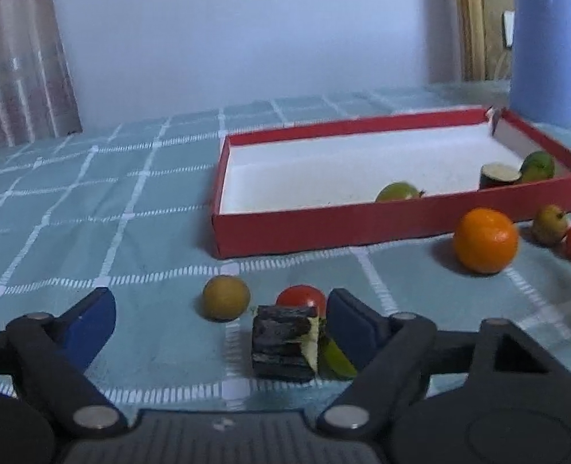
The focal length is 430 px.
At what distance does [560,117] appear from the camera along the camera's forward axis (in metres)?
0.492

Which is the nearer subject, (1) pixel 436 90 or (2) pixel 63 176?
(2) pixel 63 176

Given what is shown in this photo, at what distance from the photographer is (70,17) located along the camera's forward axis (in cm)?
111.1

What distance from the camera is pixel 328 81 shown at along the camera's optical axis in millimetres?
1162

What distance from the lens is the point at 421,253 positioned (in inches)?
11.02

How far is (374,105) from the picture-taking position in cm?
64.5

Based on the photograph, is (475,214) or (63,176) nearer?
(475,214)

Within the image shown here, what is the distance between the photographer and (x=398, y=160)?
0.416 m

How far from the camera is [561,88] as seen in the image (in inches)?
18.72

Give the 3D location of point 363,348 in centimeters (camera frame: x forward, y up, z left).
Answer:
(11.8, -3.3, -2.3)

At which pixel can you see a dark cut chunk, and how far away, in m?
(286, 344), 0.187 m

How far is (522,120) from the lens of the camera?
401 mm

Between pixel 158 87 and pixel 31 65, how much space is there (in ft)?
1.422

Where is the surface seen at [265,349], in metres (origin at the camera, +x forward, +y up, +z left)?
(0.189, -0.053, 0.008)

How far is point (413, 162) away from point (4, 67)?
1187 mm

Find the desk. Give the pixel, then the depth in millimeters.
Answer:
(5,230), 354 millimeters

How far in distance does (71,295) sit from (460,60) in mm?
1084

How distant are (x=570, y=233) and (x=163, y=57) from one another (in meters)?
1.191

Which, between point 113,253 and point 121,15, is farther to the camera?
point 121,15
